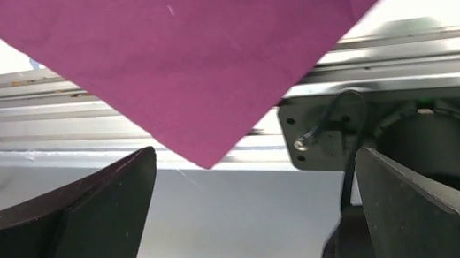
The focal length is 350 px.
- which way to nudge the arm for the cloth at (x=185, y=7), left or right
- Left.
- How much more must the gripper move forward for its fingers to be level with the cloth at (x=185, y=7)?
- 113 mm.
